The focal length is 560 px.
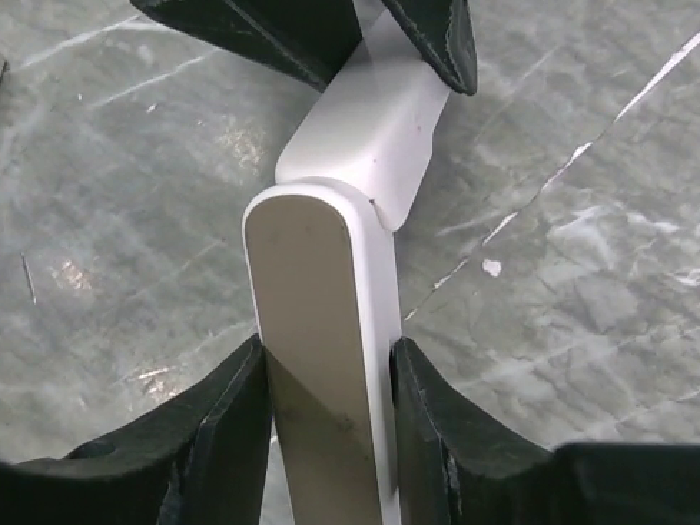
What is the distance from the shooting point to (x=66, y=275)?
0.206m

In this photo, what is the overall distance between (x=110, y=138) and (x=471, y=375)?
16.1 cm

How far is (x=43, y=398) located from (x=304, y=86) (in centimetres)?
14.9

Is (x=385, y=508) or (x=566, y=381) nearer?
(x=385, y=508)

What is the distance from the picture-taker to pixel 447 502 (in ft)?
0.193

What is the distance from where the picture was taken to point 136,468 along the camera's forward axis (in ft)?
0.204

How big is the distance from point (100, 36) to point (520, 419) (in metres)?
0.217

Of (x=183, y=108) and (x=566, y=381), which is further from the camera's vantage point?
(x=183, y=108)

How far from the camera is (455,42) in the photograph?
146 mm

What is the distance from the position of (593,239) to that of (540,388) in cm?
5.7

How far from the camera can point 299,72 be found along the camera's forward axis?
0.501 ft

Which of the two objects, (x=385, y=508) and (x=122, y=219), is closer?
(x=385, y=508)

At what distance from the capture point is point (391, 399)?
0.438 feet

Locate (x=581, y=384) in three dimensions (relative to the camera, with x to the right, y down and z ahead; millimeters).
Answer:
(80, 42, 192)

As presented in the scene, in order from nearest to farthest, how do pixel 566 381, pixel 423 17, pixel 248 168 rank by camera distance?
pixel 423 17 < pixel 566 381 < pixel 248 168

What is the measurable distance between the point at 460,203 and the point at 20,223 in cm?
16.4

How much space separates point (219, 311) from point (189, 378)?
26mm

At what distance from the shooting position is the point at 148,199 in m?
0.211

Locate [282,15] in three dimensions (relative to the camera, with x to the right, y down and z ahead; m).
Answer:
(-0.016, -0.059, 0.135)

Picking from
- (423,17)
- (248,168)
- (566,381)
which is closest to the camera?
(423,17)

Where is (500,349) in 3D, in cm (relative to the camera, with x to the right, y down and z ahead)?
(5.2, 3.1, 19.5)

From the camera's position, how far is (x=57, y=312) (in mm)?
203

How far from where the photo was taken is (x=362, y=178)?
0.124 meters
